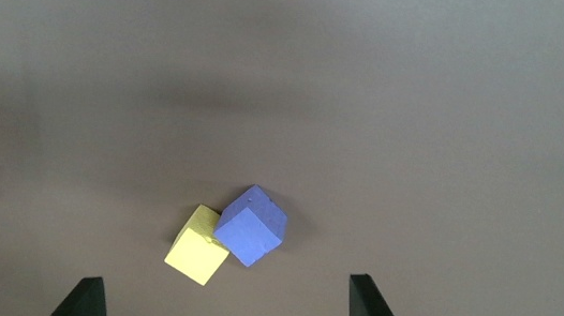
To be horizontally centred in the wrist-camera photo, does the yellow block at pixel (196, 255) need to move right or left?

right

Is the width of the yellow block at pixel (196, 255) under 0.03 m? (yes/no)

no

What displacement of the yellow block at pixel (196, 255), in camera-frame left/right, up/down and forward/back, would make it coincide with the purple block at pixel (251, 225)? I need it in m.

0.066 m right, then 0.042 m up, then 0.027 m back

